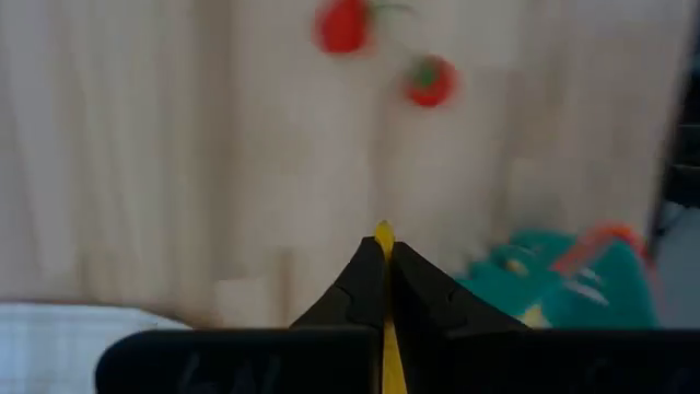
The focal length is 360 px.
The surface at column 21, row 19 sits 0.22 m from the camera.
The camera sees the surface at column 260, row 204 at a depth of 0.28 m.
Checking the surface at column 133, row 59 against the surface at column 641, row 55, the farther from the camera turns out to be the surface at column 641, row 55.
